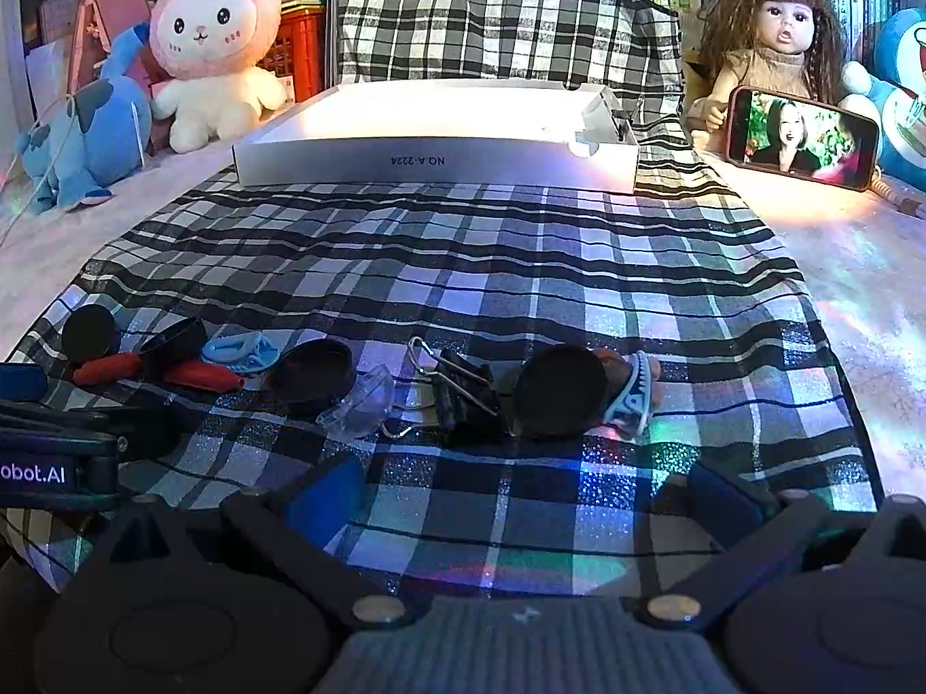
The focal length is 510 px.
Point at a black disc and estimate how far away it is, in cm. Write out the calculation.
Location: (562, 382)
Edge pixels: (514, 391), (606, 391)
Apparent size = 606 − 514 = 92 px
True size ≈ 3.1 cm
Depth = focal length × true size / apparent size = 510 × 3.1 / 92 = 17.2 cm
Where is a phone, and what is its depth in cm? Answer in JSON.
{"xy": [796, 137], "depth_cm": 40.9}
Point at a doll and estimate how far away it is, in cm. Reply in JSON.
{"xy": [770, 24], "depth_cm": 39.9}
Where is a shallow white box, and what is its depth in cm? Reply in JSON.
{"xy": [309, 152], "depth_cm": 32.3}
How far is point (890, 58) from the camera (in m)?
0.401
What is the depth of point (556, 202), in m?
0.316
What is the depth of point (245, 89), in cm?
47.6
